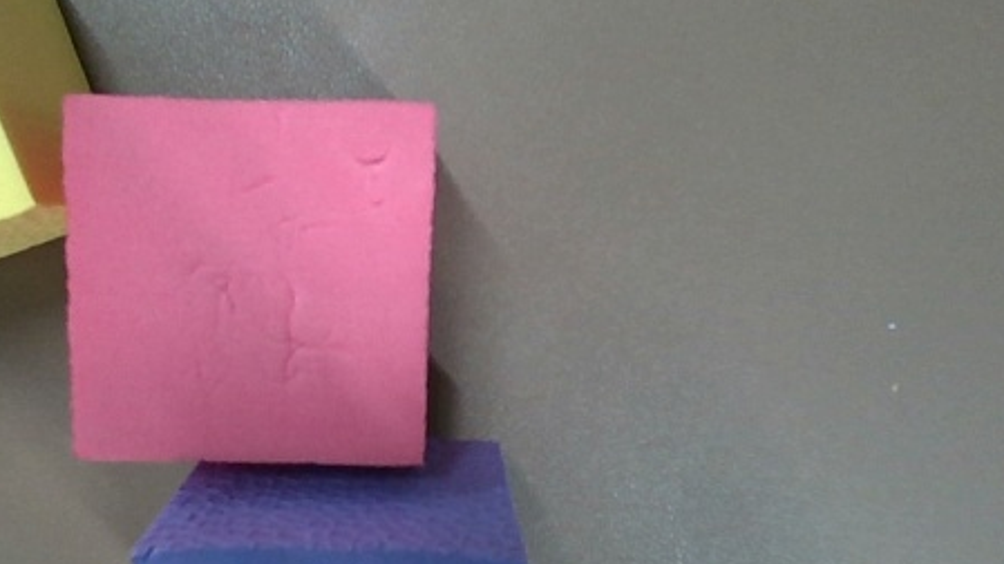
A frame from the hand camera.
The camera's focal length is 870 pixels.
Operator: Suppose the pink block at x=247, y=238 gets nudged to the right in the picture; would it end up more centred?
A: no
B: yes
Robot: B
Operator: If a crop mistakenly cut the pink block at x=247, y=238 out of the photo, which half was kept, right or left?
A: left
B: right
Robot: B
